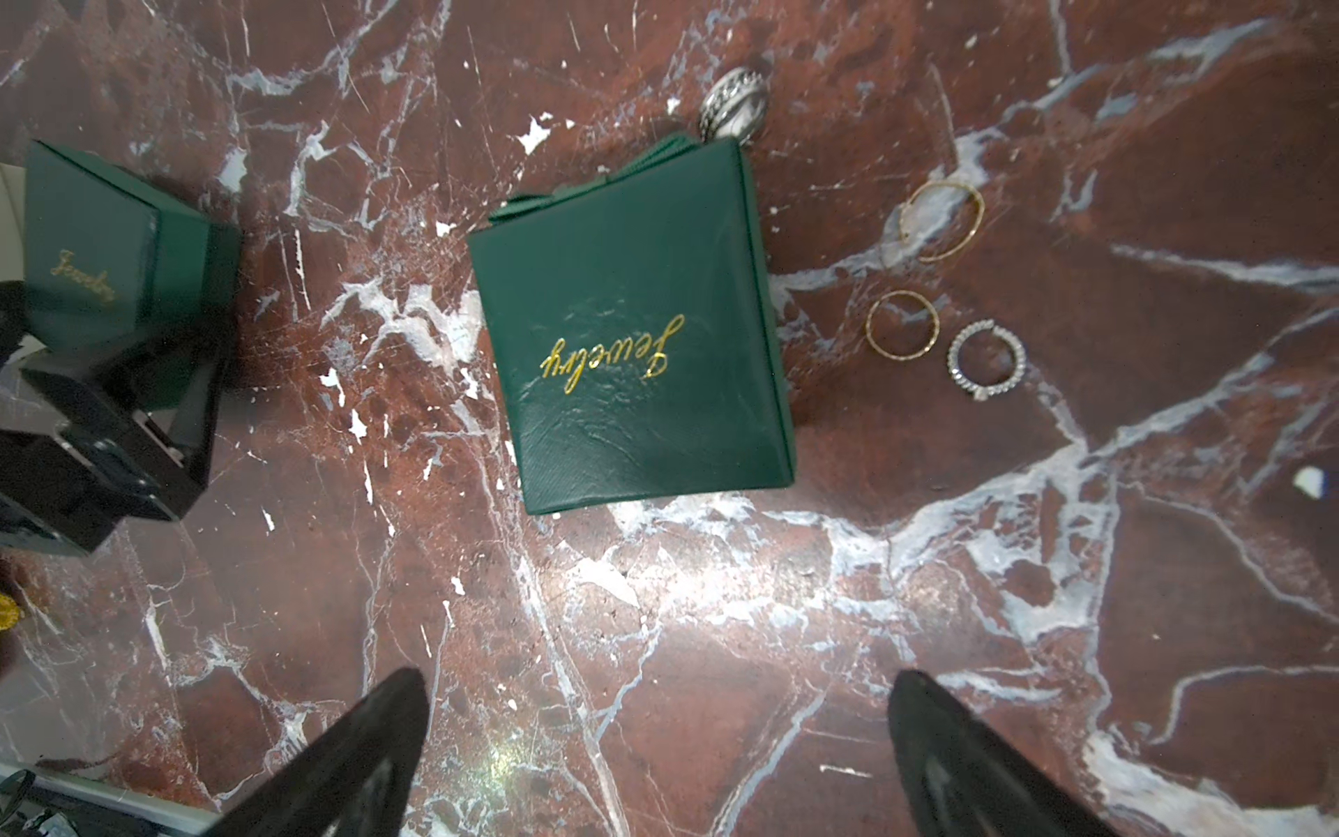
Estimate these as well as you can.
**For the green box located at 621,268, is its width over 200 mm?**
No

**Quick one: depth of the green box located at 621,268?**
129 mm

